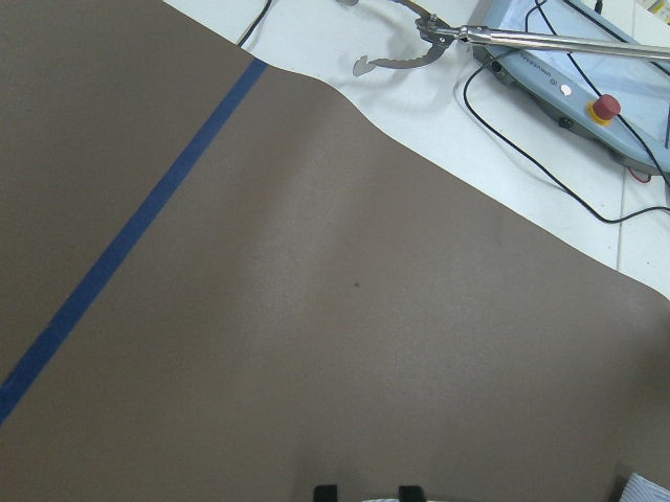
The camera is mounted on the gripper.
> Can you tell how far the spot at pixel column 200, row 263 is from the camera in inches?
10.1 inches.
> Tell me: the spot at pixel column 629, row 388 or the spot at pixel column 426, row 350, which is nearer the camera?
The spot at pixel column 426, row 350.
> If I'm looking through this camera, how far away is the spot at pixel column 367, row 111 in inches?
19.4 inches.
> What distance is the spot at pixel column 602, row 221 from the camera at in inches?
21.8 inches.
